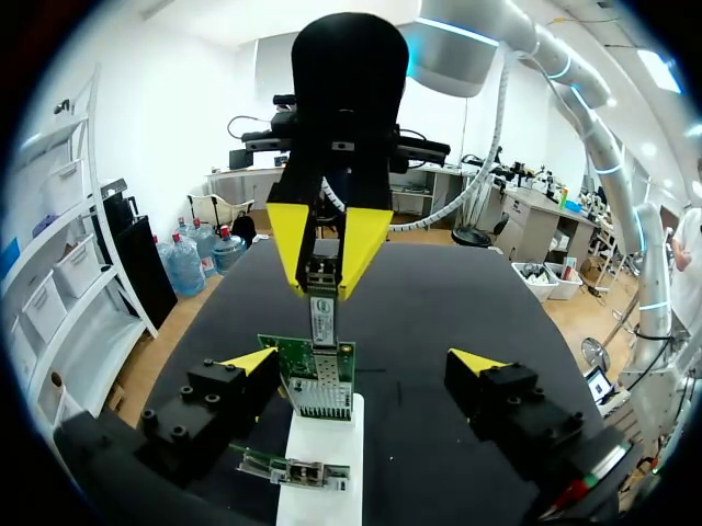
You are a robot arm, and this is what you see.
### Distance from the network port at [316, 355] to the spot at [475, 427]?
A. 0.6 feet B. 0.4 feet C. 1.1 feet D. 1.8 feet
B

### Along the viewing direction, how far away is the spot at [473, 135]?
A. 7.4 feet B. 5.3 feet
A

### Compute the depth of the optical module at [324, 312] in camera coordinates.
0.4 feet

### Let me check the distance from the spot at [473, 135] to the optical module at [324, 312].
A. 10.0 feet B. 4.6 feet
A

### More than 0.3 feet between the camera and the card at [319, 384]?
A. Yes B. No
A

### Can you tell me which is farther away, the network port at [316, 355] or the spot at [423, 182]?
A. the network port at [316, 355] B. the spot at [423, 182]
B

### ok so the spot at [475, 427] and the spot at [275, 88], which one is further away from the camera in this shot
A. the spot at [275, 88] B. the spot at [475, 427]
A

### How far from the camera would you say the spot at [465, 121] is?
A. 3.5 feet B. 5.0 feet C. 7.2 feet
C

